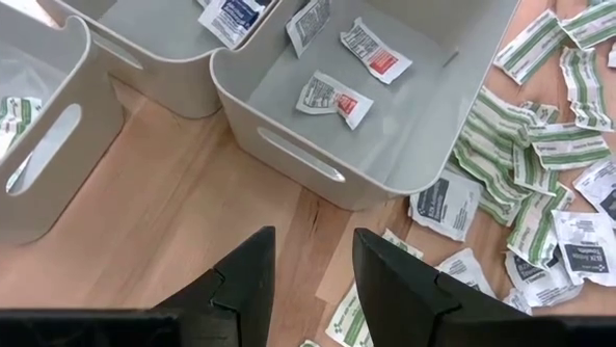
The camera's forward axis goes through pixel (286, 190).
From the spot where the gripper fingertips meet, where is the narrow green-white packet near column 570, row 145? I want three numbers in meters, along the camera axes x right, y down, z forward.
(0.231, -0.056, 0.171)
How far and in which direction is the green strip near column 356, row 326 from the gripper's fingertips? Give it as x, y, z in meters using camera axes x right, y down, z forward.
(0.037, 0.072, 0.114)
